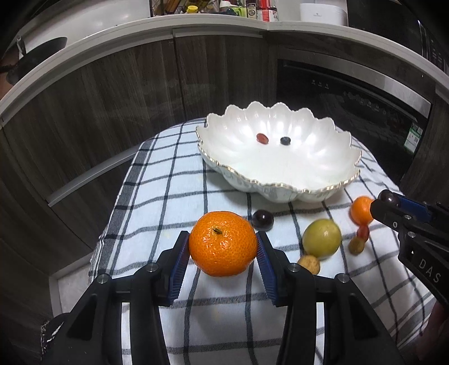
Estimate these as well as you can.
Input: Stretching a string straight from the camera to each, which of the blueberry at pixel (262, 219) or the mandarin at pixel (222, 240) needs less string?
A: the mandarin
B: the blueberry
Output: A: the mandarin
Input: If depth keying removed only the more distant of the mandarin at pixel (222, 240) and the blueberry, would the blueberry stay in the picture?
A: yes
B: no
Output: B: no
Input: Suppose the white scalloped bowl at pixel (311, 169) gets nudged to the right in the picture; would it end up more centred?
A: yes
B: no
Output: B: no
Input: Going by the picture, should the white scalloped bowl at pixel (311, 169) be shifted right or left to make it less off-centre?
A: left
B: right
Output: A: left
